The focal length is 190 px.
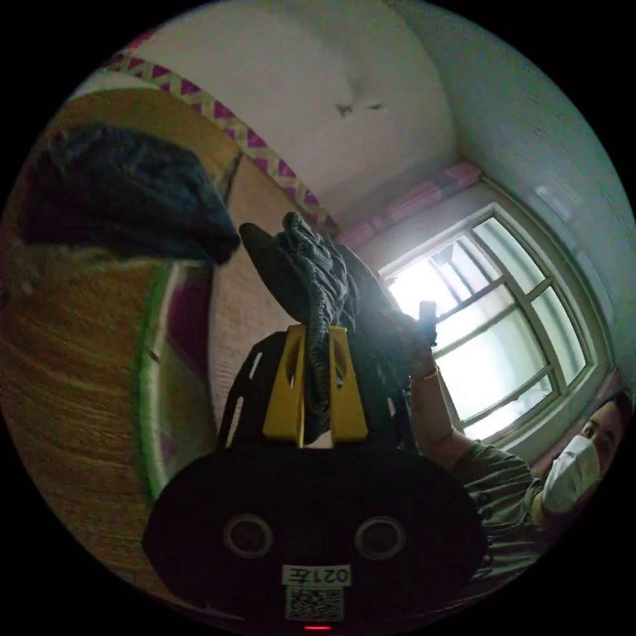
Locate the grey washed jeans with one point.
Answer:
[318,291]

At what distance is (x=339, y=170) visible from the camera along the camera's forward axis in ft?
5.28

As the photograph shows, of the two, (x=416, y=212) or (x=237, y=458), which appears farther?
(x=416, y=212)

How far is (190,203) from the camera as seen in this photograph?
0.27 meters

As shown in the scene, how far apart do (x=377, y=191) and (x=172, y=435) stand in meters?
2.62

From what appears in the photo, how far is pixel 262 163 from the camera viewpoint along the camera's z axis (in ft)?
4.38

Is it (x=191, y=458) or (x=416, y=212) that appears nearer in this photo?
(x=191, y=458)

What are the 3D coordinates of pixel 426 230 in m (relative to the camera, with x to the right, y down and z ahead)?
(1.192, -1.075, 1.785)

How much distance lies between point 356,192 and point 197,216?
2.19 metres

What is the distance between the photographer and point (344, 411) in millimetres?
69

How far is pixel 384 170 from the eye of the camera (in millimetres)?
1661

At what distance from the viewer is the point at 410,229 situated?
189.0cm

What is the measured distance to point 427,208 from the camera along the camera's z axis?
5.884 ft

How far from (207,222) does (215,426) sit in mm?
372

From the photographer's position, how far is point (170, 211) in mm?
225

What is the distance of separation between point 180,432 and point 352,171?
2.40 metres

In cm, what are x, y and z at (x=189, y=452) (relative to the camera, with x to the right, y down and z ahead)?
(-18.8, 18.1, 18.8)

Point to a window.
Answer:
(490,318)

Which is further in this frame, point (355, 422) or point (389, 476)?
point (355, 422)
